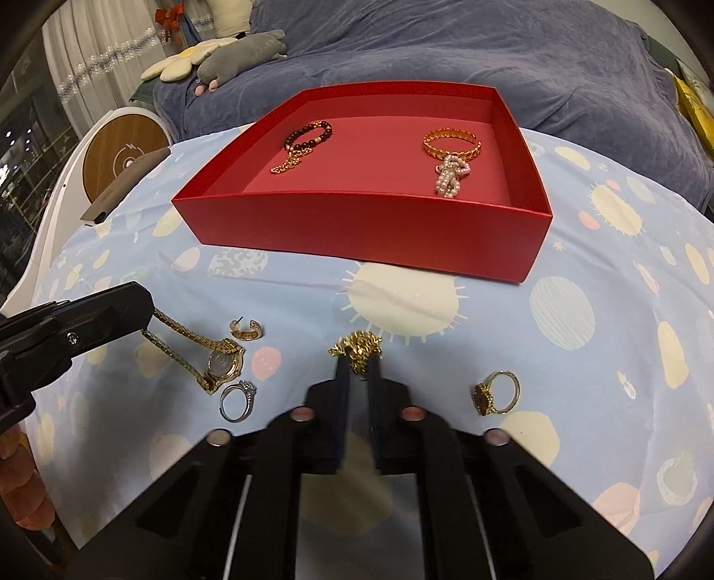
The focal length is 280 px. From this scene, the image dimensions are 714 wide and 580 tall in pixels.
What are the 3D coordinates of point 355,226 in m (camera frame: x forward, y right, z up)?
(0.139, -0.001, 0.033)

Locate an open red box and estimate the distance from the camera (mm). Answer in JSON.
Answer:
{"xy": [366, 232], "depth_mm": 140}

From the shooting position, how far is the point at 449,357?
0.401 feet

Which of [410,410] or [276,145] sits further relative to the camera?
[276,145]

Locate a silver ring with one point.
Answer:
(236, 401)

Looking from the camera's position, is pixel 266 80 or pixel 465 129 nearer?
pixel 465 129

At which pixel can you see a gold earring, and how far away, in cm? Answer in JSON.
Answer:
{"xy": [246, 330], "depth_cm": 14.8}

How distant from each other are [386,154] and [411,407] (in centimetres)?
22.3

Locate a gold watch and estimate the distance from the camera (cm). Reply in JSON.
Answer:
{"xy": [222, 364], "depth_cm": 13.7}

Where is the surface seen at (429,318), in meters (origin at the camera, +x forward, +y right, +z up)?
(0.134, 0.036, -0.014)

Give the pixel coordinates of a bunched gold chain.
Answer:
[357, 345]

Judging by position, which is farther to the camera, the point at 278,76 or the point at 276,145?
the point at 278,76

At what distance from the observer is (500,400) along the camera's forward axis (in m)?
0.11

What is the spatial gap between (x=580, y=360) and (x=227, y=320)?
20.4cm

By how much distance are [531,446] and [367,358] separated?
0.09 m

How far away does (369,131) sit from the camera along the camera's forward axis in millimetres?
267

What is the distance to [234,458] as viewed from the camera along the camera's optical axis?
0.06 m

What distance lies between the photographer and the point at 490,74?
1.567ft

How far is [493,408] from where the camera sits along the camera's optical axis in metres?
0.10

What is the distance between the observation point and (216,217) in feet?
0.54

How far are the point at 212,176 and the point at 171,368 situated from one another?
0.516 feet

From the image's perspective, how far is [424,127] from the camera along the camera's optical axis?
0.842ft

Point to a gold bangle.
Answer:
[453,142]
